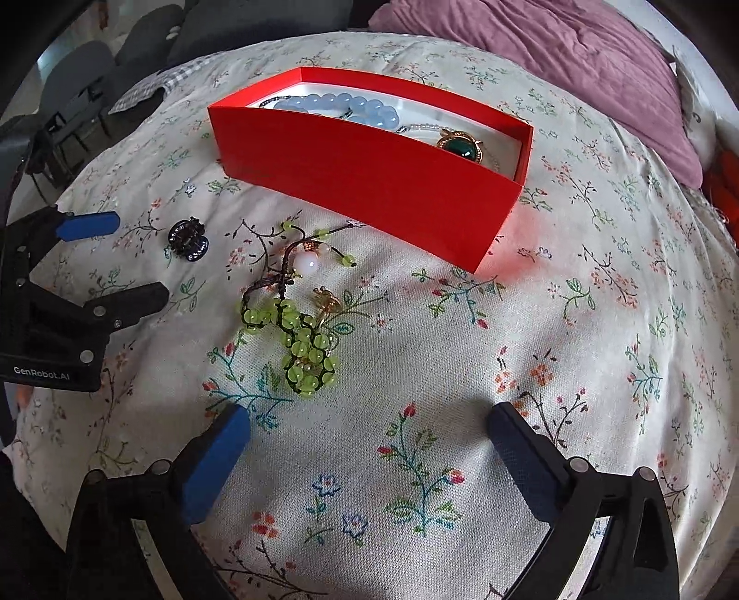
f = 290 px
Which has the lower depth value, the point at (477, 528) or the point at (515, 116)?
The point at (477, 528).
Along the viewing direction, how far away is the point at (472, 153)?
111 mm.
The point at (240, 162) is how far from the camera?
145 mm.
